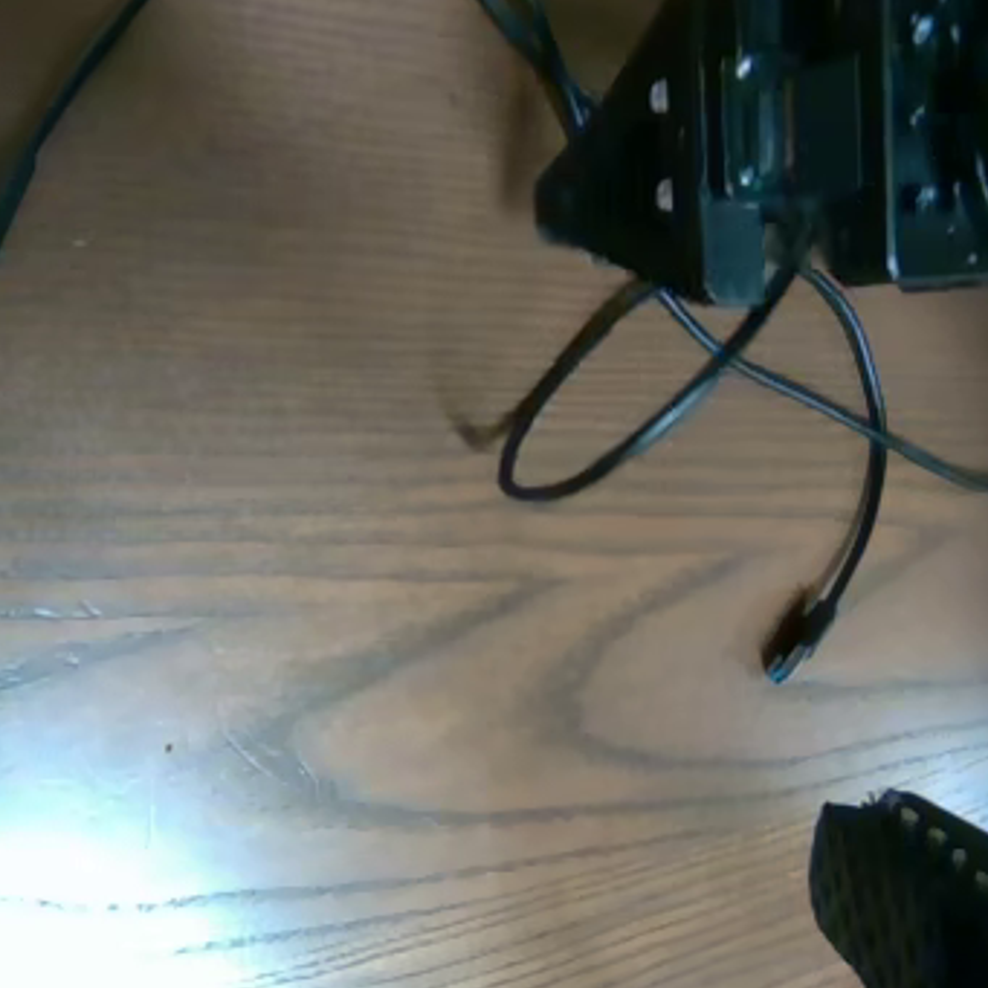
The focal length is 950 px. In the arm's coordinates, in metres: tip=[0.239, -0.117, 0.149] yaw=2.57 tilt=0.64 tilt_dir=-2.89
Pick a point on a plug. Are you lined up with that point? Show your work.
Plug: at (786, 656)
Where the gripper would land, going straight down: (110, 643)
Error right in the picture ≈ 0.238 m
Error up in the picture ≈ -0.017 m
Picture right, in the arm's axes = (cos(yaw), sin(yaw)) = (cos(2.57), sin(2.57)) = (-0.841, 0.541)
Picture up, in the arm's axes = (-sin(yaw), cos(yaw)) = (-0.541, -0.841)
Move = error right × picture right + error up × picture up = 0.238 × (-0.841, 0.541) + (-0.017) × (-0.541, -0.841) = (-0.191, 0.143) m
Target = tip + move = (0.239, -0.117) + (-0.191, 0.143) = (0.048, 0.026) m
Distance to move = √((-0.191)² + 0.143²) = 0.239 m
Lined up (within 0.02 m)? 0.239 ≥ 0.02, so no
